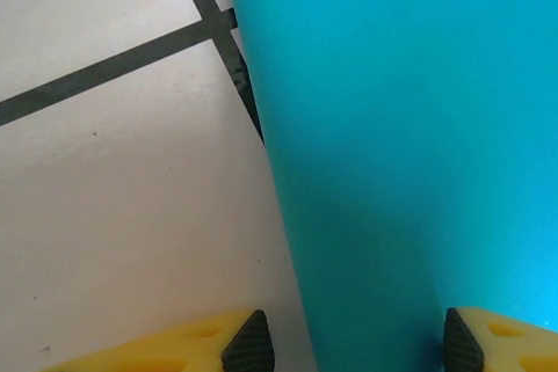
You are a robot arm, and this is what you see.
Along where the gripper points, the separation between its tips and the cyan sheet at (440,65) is 0.030 metres.
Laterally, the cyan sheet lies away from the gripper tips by 0.019 metres to the right.
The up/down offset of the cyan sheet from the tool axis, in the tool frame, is 0.046 metres up.
